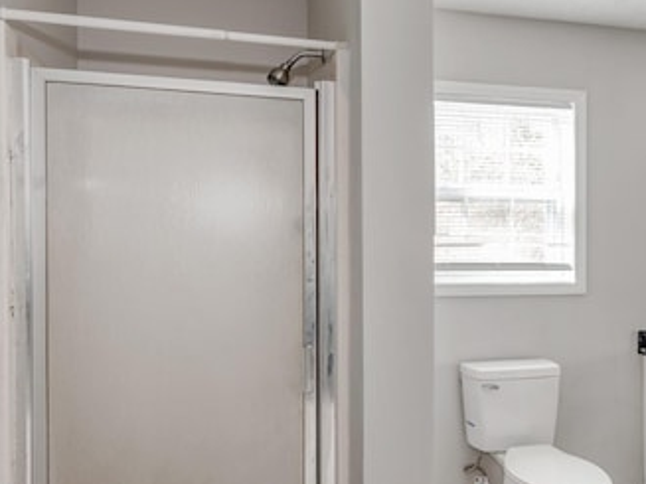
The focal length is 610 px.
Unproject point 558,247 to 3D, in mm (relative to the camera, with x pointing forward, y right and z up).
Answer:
(2888, 1165, -32)

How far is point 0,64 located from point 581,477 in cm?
229

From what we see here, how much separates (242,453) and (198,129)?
0.95 metres

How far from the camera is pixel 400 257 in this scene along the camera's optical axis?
1.61m

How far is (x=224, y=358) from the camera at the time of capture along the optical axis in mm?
1807

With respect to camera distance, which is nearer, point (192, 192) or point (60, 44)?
point (192, 192)

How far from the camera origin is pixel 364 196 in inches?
62.9

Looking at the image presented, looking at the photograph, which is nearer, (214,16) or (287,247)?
(287,247)

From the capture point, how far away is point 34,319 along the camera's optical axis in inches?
68.3

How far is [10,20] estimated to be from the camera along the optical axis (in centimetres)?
175

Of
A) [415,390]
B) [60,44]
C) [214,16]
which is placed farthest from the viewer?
[214,16]

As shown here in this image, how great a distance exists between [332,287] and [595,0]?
6.28 ft

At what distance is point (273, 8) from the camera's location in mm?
2691

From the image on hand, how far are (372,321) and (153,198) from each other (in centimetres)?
72

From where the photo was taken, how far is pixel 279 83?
2.25 metres

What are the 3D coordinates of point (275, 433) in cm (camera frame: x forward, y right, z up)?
(182, -13, -57)

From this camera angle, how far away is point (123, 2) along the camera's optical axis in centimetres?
259

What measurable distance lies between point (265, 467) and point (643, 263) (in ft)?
7.11

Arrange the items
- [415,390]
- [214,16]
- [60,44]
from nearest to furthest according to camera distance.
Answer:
[415,390] < [60,44] < [214,16]

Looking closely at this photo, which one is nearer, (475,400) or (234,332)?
(234,332)

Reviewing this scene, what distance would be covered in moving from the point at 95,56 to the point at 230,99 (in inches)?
40.8

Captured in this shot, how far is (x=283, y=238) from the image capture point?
1839mm

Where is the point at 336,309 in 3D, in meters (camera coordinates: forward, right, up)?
(1.78, 0.05, -0.20)
